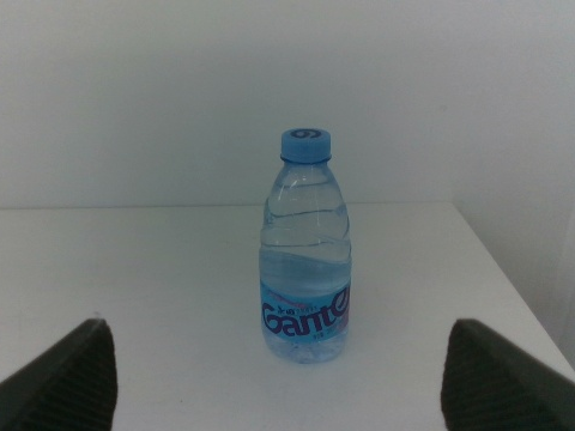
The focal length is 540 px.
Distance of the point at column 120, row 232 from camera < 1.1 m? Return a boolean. True
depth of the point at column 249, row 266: 0.524 m.
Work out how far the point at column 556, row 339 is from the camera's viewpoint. 0.698 m.
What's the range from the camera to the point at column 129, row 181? 0.636 m.
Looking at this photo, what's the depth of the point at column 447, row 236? 0.592 m.
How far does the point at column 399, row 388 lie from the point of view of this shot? 0.374 m.
